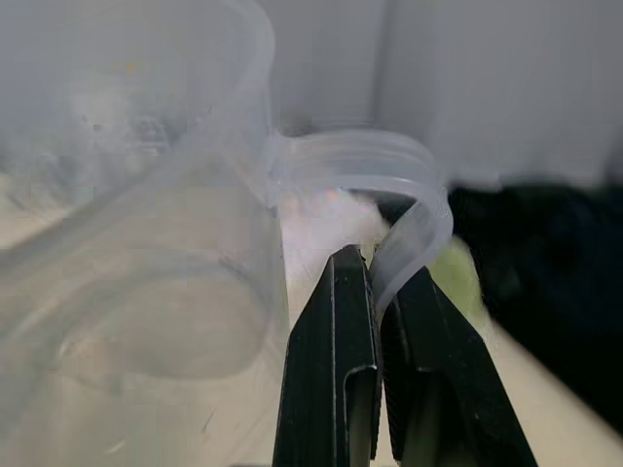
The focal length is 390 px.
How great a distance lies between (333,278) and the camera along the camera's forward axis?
0.074 m

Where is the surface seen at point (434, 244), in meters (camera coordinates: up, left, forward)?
(-0.003, -0.027, 0.080)

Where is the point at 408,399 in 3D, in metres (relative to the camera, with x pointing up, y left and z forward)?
(-0.027, -0.016, 0.062)

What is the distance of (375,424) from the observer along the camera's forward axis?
2.48 inches

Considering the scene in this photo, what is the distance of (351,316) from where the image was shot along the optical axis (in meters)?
0.066

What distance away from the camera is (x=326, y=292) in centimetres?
7.1

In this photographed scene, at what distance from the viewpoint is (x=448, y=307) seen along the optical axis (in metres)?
0.068

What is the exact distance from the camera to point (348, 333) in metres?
0.063

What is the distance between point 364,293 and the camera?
2.77 inches

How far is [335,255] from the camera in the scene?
81 mm

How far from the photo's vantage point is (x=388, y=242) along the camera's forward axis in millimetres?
83
